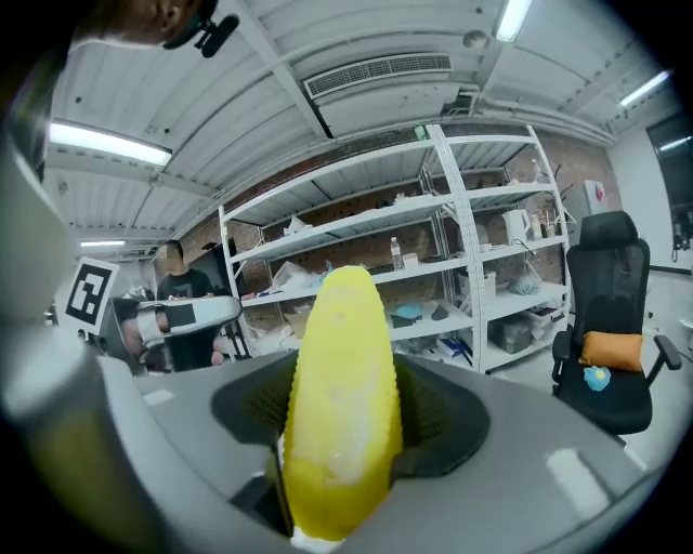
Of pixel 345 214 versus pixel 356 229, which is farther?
pixel 345 214

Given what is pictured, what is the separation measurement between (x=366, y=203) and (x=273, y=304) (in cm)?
164.6

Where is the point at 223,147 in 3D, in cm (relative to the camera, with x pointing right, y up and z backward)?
(-147.8, 150.4, -135.3)

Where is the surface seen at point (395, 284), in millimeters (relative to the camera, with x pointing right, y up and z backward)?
(477, -98, -1605)

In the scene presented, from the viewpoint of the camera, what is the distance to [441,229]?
1369mm

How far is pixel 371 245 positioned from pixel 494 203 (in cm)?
128.1

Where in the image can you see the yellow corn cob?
(341, 346)

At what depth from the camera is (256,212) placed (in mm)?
1405

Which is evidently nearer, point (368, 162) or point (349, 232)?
point (368, 162)

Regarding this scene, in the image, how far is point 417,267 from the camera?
96.5 centimetres

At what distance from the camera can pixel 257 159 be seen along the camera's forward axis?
70.38 inches

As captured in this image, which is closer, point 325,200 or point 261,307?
point 325,200

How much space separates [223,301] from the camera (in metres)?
0.139

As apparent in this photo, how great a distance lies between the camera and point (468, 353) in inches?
45.07

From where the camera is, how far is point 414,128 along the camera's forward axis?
4.368ft

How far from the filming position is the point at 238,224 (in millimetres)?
2006

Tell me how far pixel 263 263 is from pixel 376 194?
1581 mm

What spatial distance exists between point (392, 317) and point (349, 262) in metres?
0.776
